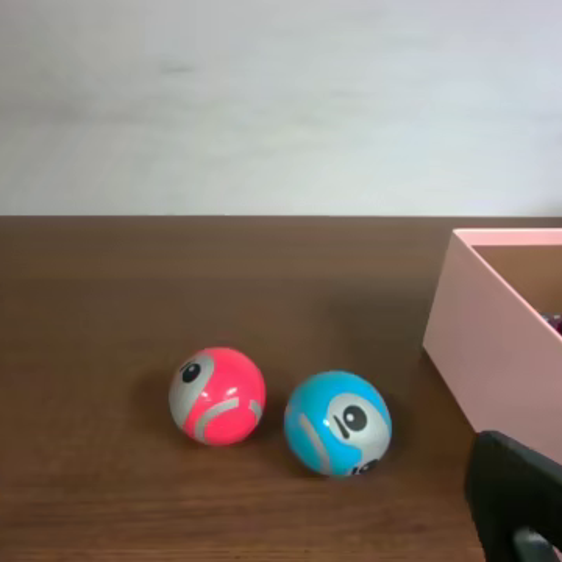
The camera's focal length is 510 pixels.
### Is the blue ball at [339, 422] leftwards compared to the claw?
no

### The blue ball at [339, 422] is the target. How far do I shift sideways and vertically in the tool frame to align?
right 2.3 in, down 4.4 in

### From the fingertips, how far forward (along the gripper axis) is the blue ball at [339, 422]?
5.4 in

